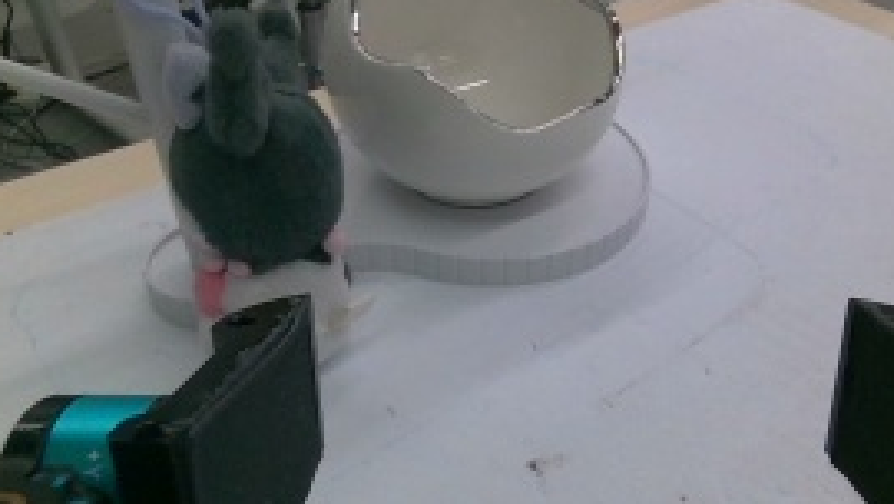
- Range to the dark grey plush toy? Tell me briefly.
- Looks like 221 mm.
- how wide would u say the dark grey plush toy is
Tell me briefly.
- Around 51 mm, I'd say.
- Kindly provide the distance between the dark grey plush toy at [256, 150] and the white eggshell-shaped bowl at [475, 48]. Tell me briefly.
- roughly 181 mm
